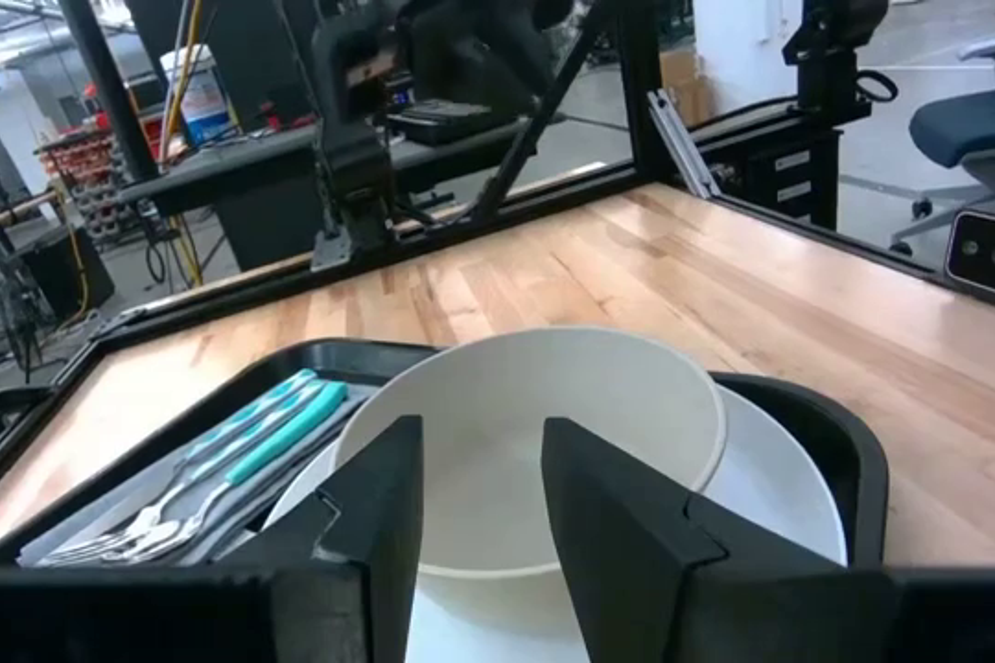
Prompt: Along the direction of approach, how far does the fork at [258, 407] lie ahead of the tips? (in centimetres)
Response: 32.8 centimetres

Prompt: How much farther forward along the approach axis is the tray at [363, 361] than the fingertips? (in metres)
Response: 0.369 metres

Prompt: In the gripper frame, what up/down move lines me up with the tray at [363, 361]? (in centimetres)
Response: down: 13.6 centimetres

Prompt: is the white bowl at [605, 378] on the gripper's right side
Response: yes

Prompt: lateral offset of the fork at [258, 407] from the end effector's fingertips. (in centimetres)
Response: left: 14.6 centimetres

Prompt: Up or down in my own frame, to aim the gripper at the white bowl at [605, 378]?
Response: down

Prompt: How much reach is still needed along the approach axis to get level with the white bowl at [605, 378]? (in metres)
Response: 0.188 metres

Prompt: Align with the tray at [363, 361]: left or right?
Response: left

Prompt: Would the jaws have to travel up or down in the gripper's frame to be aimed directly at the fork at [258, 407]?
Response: down

